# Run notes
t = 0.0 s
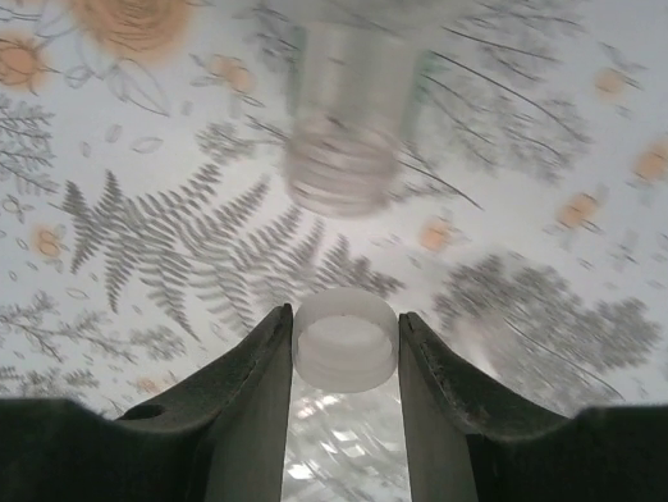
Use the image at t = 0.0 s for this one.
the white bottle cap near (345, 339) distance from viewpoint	15cm
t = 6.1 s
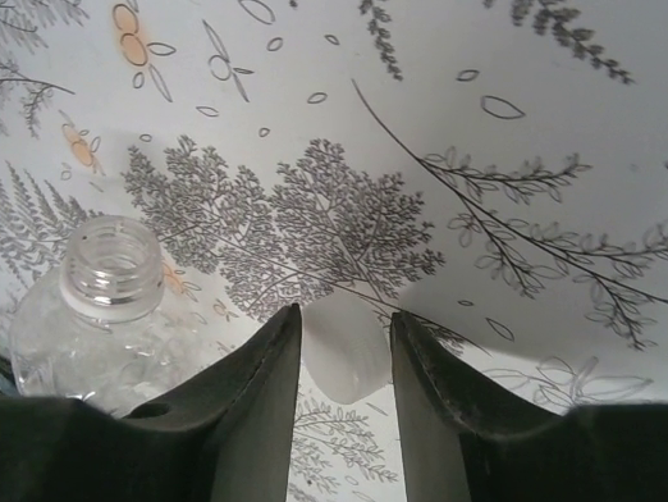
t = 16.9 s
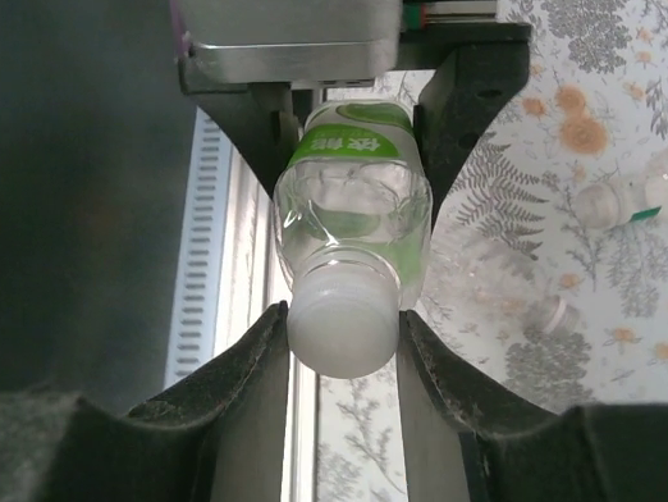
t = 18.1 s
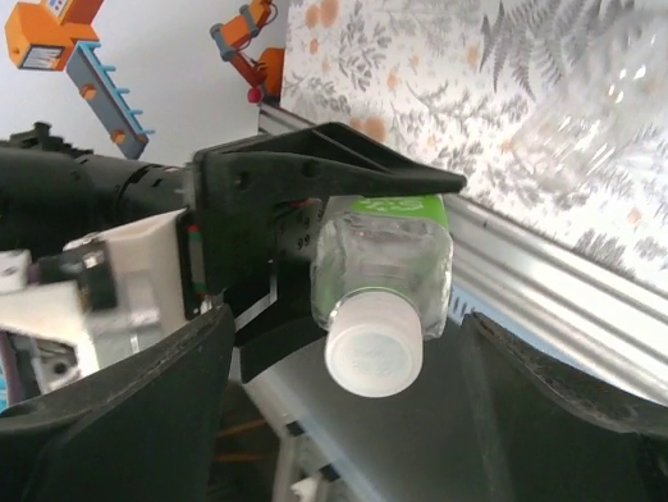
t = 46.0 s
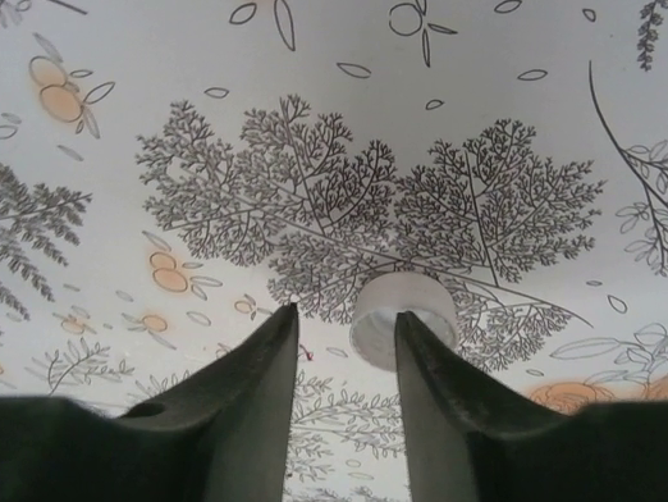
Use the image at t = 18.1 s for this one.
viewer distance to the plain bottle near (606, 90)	38cm
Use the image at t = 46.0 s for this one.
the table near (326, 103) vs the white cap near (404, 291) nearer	the table
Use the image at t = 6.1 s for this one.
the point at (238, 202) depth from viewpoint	16cm
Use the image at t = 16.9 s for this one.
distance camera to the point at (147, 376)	44cm
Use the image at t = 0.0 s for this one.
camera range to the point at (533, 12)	18cm
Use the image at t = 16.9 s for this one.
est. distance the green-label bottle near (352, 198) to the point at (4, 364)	42cm
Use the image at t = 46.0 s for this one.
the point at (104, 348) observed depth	19cm
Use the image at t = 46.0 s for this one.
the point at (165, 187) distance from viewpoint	14cm
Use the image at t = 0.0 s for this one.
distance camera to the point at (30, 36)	19cm
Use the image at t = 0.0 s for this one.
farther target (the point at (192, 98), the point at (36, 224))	the point at (36, 224)
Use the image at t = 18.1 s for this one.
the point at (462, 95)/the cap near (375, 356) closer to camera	the cap near (375, 356)
